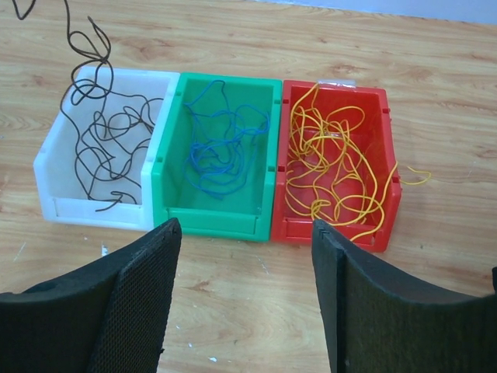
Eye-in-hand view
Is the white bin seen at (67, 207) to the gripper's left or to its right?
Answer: Should be left.
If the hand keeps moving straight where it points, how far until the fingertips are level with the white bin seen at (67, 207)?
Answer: Something like 0.125 metres.
